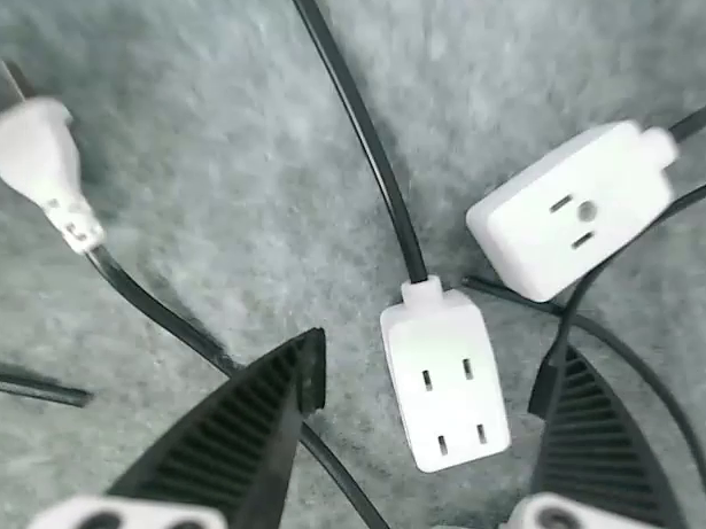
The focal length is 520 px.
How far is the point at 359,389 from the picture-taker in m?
0.170

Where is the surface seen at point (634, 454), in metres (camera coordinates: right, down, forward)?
(0.047, 0.032, 0.086)

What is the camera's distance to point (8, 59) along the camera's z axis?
142 mm

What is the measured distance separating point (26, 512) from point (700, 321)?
0.769ft

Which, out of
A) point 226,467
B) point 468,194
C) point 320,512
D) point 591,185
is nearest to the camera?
point 226,467

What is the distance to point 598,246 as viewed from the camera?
0.453 feet

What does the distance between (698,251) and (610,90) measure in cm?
6.0

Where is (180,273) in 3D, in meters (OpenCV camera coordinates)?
(-0.052, 0.003, 0.158)

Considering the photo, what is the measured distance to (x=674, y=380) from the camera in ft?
0.571

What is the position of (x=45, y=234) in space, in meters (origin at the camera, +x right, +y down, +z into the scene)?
(-0.089, -0.009, 0.153)

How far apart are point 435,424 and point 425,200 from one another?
0.066 m

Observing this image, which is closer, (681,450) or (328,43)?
(328,43)

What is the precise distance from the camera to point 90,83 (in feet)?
0.473

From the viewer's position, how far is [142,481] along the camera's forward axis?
0.262 feet

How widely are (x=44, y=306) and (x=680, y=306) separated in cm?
20.0

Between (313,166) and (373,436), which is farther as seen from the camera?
(373,436)

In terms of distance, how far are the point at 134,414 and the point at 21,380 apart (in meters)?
0.035

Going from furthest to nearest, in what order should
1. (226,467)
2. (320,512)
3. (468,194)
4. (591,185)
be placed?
(320,512) → (468,194) → (591,185) → (226,467)

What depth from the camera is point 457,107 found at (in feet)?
0.491

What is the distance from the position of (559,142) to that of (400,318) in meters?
0.071

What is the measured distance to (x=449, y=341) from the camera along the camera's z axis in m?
0.149

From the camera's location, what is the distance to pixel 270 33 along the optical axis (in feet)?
0.469
